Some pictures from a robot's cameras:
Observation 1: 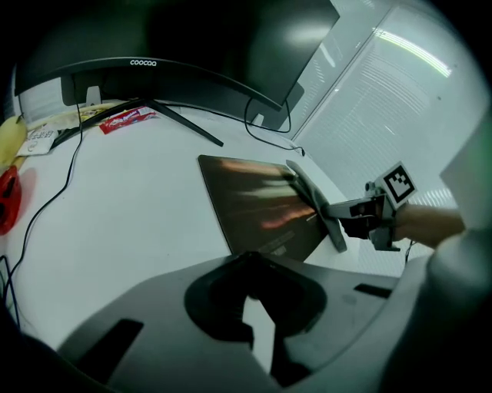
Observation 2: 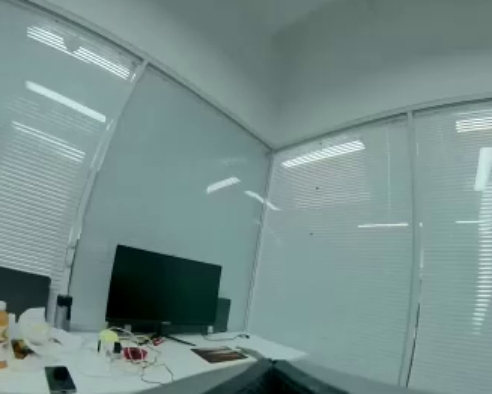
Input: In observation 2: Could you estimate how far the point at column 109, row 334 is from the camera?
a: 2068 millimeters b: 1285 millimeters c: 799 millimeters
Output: c: 799 millimeters
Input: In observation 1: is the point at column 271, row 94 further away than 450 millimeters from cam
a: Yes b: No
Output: b: No
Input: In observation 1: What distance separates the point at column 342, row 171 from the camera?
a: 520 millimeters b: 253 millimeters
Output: a: 520 millimeters
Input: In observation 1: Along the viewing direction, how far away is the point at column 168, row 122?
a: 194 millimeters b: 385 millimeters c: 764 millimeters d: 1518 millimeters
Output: a: 194 millimeters
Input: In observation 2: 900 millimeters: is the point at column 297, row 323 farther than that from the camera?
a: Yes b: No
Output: a: Yes
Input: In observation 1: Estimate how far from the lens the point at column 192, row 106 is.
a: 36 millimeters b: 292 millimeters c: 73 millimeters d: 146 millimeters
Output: b: 292 millimeters
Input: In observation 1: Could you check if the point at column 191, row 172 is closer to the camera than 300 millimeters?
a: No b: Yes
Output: b: Yes
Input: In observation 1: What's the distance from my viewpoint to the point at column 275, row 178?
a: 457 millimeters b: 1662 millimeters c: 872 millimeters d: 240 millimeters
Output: d: 240 millimeters
